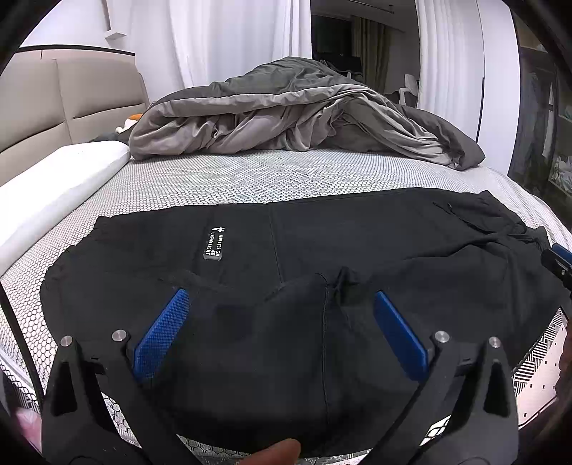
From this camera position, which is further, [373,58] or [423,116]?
[373,58]

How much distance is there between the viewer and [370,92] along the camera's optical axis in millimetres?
530

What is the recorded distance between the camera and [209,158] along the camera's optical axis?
55.1cm

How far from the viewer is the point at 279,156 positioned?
0.560 meters

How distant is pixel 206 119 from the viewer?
0.511 meters

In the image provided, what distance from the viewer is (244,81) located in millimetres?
489

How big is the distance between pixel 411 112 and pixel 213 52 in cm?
179.5

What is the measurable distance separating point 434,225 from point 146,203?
0.513 meters

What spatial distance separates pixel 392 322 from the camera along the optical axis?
0.281 ft

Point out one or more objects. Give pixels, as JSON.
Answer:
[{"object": "black pants", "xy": [358, 258]}]

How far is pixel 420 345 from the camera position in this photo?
61 mm

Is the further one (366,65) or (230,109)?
(366,65)

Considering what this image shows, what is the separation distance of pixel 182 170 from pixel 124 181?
0.177 m

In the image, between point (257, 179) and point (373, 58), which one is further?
point (373, 58)

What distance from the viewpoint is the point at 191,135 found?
50.8 centimetres

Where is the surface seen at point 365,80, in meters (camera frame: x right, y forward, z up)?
(1.526, 3.028, 2.783)

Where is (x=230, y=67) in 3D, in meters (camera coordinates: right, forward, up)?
(-0.456, 1.537, 1.521)

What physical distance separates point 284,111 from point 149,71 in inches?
79.04
